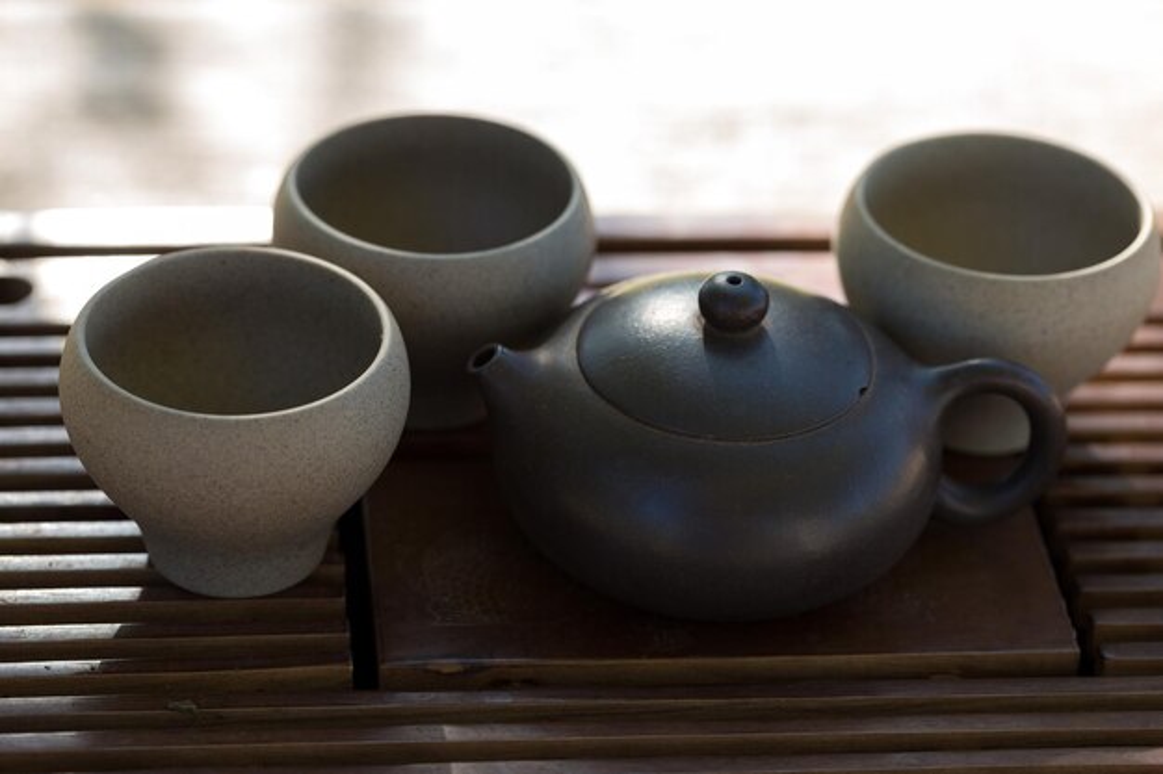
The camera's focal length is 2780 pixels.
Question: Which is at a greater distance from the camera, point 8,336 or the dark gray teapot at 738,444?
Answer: Point 8,336.

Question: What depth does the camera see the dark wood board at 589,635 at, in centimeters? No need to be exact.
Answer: Approximately 62 centimetres.

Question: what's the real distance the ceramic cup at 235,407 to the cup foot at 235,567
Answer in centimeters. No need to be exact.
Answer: Approximately 5 centimetres.

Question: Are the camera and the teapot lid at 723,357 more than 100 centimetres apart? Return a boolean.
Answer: False

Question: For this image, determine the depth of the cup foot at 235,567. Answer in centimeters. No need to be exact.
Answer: Approximately 62 centimetres.

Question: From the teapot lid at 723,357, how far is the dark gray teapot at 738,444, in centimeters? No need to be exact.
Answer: Approximately 2 centimetres.

